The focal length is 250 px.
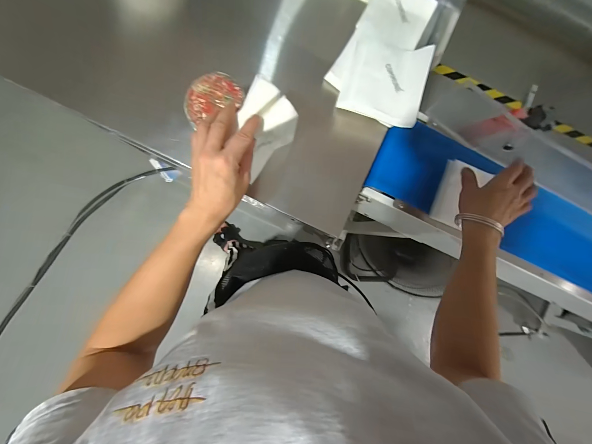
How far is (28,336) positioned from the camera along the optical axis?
122.9cm

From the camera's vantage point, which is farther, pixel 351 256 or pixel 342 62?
pixel 351 256

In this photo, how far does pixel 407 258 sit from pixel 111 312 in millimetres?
962

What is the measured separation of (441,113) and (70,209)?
1.939 m

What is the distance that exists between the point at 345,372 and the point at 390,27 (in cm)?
56.3

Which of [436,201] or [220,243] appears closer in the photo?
[436,201]

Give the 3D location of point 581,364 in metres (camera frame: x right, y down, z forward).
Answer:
(1.669, 0.831, 1.452)

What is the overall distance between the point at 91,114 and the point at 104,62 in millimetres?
144

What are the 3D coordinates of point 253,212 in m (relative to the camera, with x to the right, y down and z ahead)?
(-0.224, -0.047, 1.311)

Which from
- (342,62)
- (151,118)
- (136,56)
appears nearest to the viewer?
(342,62)

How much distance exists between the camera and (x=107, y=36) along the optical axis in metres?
0.655

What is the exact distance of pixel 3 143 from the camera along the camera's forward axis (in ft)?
3.972

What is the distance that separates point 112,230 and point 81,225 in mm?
134

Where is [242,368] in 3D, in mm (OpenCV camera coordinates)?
(-38, 106, 180)

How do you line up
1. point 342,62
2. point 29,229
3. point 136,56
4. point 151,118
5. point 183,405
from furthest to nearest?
1. point 29,229
2. point 151,118
3. point 136,56
4. point 342,62
5. point 183,405

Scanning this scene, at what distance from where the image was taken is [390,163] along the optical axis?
493mm

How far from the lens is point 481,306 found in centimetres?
34.1

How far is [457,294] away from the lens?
1.183 feet

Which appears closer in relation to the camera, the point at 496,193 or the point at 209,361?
the point at 209,361

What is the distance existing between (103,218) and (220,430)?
152.9 cm

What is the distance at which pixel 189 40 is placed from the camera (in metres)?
0.842

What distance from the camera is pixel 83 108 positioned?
668 mm

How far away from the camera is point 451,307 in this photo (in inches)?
14.30
